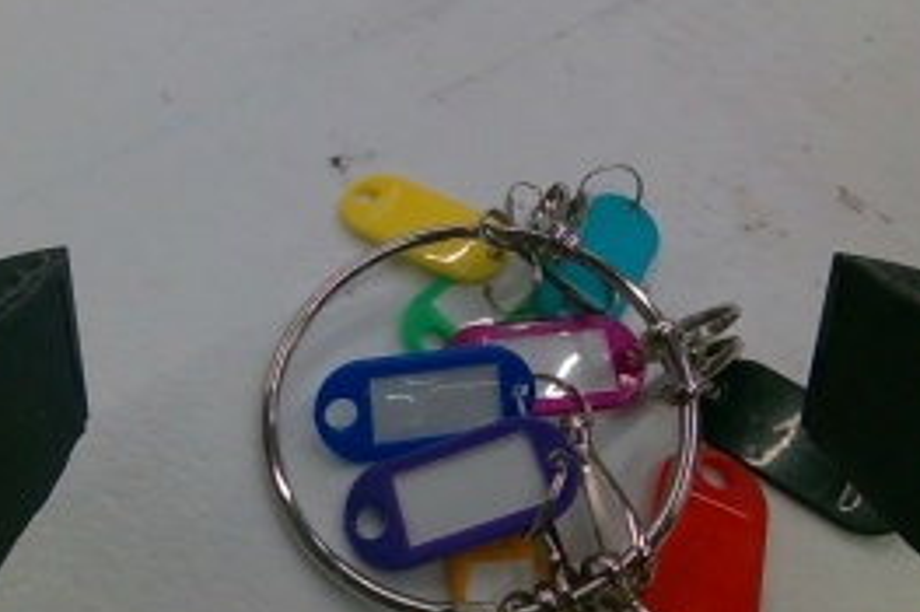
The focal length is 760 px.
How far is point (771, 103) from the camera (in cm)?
23.8
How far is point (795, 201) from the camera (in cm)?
21.3
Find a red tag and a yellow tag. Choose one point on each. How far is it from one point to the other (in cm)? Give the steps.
Red tag: at (704, 592), depth ≈ 14.3 cm
Yellow tag: at (397, 208), depth ≈ 20.1 cm
Gap in the image plane ≈ 9.4 cm
Depth gap = 20.1 - 14.3 = 5.8 cm
Straight-line distance = sqrt(gap in the image plane^2 + depth gap^2) = sqrt(9.4^2 + 5.8^2) = 11.0 cm
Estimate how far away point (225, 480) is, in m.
0.158
